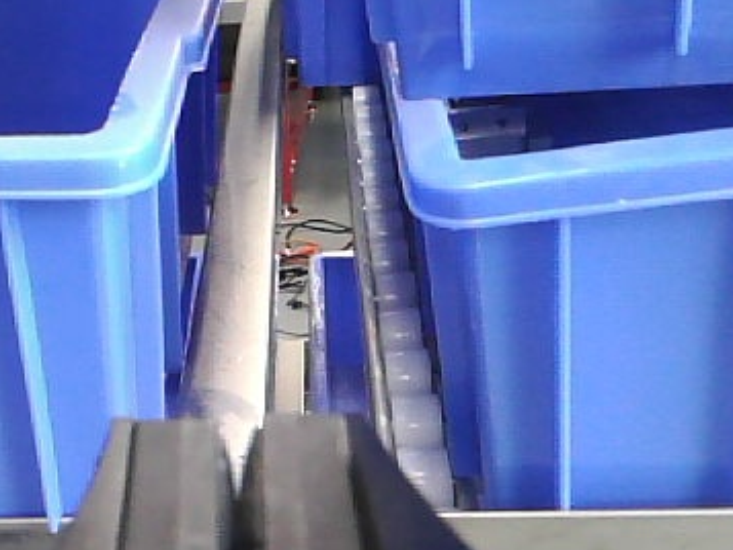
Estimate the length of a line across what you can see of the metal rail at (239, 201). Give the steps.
Actual size ~ 3.7 cm
Endpoints: (213, 199), (277, 204)
Size in pixels = sqrt((277 - 213)**2 + (204 - 199)**2) = 64 px
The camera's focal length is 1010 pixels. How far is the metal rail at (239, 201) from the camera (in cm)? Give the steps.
Distance from the camera = focal length * actual size / size in pixels = 1010 * 3.7 / 64 = 58.4 cm
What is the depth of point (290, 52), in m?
0.818
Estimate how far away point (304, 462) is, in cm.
10.4
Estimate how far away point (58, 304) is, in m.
0.331
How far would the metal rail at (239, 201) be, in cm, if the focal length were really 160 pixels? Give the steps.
Distance from the camera = focal length * actual size / size in pixels = 160 * 3.7 / 64 = 9.2 cm
